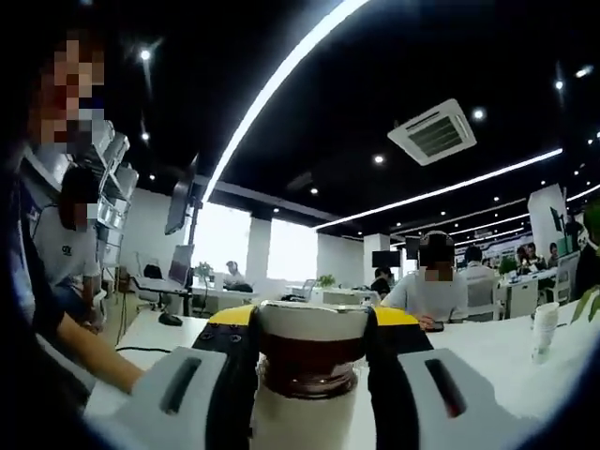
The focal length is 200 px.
(1) Say the depth of the point at (440,152). (in centimeters)
Solution: ~215 centimetres.
(2) What's the range from the camera to the point at (274,63) in centimeters?
Solution: ~157 centimetres.
(3) What depth does the camera see the point at (382,156) at in centimeters?
Solution: ~289 centimetres.
(4) Estimate how far from the lens the point at (149,182) is. (in centimeters)
Solution: ~346 centimetres.
(5) Roughly how far is the point at (149,182) from the point at (382,156) in the actual scene in centimeters?
Solution: ~495 centimetres.
(6) depth of the point at (222,167)
(in centimeters)
Solution: ~284 centimetres.
(7) Work out how far the point at (332,216) is from the camera's viewpoint. (in centimeters)
Solution: ~518 centimetres.
